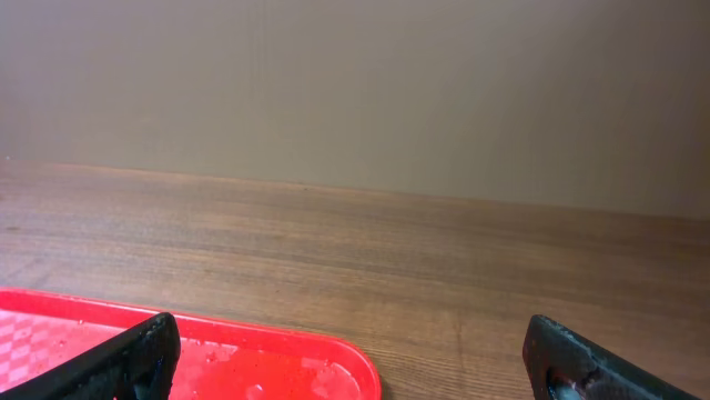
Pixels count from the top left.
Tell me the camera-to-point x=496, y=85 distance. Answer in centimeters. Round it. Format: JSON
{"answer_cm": 54}
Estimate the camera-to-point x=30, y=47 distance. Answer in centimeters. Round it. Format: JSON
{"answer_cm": 60}
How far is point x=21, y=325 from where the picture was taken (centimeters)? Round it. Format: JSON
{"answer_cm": 32}
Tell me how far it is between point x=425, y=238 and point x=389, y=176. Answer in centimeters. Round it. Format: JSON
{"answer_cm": 16}
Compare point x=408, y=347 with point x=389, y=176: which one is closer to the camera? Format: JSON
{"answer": "point x=408, y=347"}
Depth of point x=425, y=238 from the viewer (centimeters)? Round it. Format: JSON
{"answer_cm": 49}
